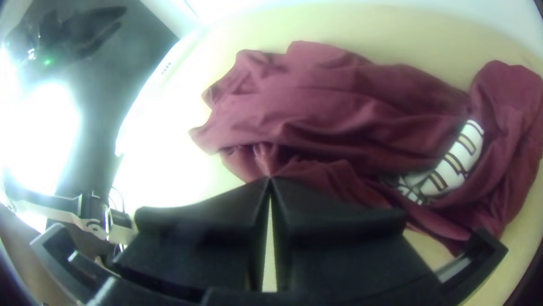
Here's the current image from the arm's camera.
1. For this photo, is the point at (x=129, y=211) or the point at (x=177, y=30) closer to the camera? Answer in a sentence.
The point at (x=129, y=211) is nearer.
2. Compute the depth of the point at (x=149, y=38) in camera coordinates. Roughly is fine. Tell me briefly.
Somewhere near 119 centimeters.
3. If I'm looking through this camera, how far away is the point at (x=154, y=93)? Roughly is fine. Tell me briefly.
Approximately 60 centimeters.
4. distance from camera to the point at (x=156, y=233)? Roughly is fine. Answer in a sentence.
I'd estimate 4 centimeters.
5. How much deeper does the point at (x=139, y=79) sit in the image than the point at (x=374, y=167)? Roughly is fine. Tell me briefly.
105 centimeters more distance.
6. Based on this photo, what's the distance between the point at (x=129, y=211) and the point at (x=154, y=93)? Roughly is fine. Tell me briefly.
42 centimeters or so.
